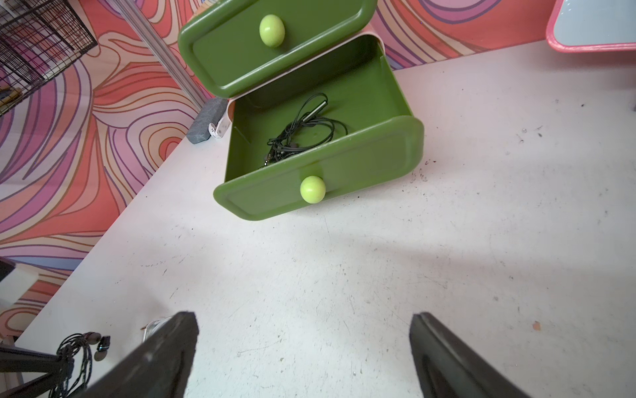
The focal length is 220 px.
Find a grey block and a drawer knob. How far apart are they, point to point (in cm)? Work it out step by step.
Grey block: at (213, 111), depth: about 66.4 cm
Drawer knob: at (312, 185), depth: about 20.9 cm
Gap across the image: about 36.6 cm
Depth gap = 66.4 - 20.9 = 45.5 cm
Distance = sqrt(gap across the image^2 + depth gap^2) = sqrt(36.6^2 + 45.5^2) = 58.4 cm
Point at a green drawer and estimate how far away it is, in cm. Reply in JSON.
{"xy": [365, 158], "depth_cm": 19.8}
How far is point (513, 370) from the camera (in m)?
0.163
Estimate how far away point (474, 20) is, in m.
0.362
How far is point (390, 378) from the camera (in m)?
0.188
